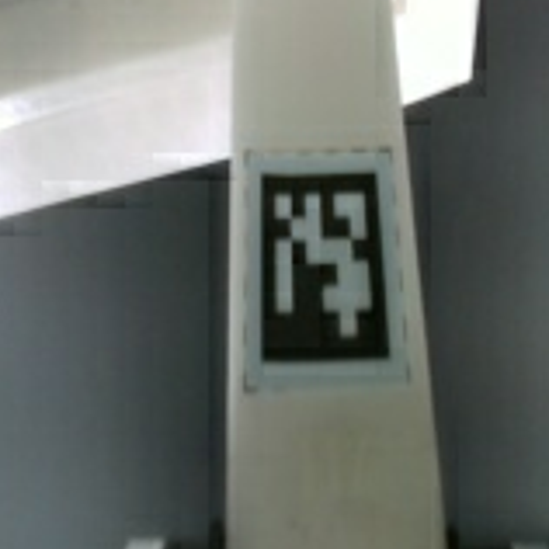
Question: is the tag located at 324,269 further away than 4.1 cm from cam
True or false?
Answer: True.

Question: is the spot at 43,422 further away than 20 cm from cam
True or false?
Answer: True.

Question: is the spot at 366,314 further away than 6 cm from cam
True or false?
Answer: True.

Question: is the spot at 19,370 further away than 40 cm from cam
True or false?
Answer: False.

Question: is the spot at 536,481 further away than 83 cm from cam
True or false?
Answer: False.

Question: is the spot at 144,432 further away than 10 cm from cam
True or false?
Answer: True.

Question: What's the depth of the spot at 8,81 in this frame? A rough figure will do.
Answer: 16 cm.

